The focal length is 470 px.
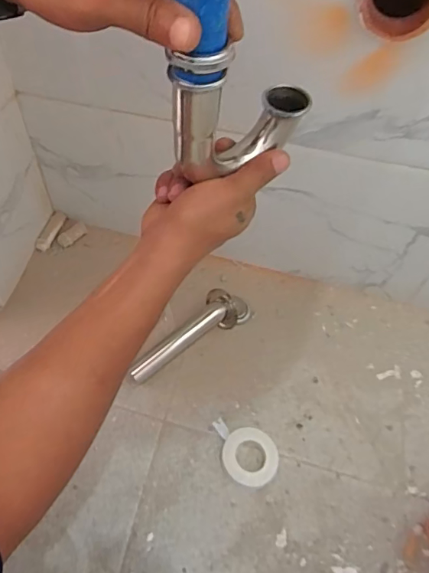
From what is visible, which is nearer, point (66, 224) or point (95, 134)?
point (95, 134)

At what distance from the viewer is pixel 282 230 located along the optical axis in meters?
0.675

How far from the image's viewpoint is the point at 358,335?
0.718 meters

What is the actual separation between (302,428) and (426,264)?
0.275 meters

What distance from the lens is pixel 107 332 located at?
1.154 feet

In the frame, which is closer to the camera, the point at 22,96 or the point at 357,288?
the point at 22,96

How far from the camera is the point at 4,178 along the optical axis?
599mm

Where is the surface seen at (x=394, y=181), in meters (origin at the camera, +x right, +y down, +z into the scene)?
(0.204, -0.122, 0.557)

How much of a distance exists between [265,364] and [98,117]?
1.335 feet

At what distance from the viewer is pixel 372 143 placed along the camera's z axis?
1.701 feet

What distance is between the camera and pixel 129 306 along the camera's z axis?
0.356 m

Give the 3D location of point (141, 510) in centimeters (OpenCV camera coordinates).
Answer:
(-9.1, 26.5, 57.1)

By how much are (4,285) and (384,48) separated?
566 millimetres

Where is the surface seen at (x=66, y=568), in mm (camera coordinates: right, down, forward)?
(-169, 315, 533)

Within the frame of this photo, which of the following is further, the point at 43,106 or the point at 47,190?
the point at 47,190

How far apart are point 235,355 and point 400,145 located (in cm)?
34.6

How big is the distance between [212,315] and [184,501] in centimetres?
23.3

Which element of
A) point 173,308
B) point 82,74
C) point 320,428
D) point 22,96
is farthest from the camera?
point 173,308

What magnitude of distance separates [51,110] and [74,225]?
21.2cm

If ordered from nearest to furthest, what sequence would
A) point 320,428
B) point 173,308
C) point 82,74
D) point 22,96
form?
point 82,74 < point 22,96 < point 320,428 < point 173,308

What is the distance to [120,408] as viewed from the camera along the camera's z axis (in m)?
0.632

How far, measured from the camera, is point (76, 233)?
74.3cm

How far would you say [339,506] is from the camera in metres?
0.597
